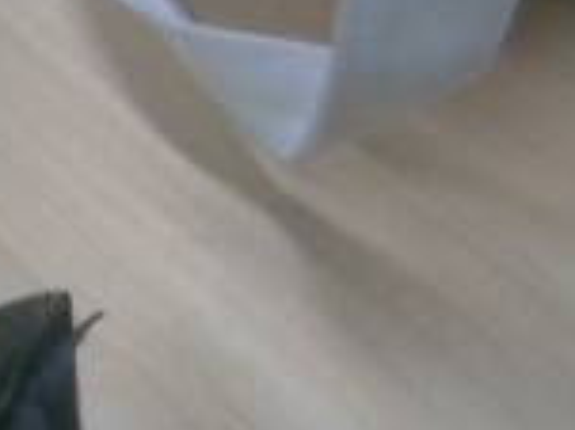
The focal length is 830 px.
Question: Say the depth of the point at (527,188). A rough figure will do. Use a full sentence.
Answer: The point at (527,188) has a depth from the camera of 16cm.

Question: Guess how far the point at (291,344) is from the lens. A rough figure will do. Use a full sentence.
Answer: In this image, the depth of the point at (291,344) is roughly 14cm.

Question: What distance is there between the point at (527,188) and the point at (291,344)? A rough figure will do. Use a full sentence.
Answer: A string stretched from the point at (527,188) to the point at (291,344) would measure 6cm.

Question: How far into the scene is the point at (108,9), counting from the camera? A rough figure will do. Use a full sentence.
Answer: Looking through the camera, the point at (108,9) is about 20cm away.

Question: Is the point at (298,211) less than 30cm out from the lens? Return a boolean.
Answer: true

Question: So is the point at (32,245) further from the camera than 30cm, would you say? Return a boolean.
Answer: false

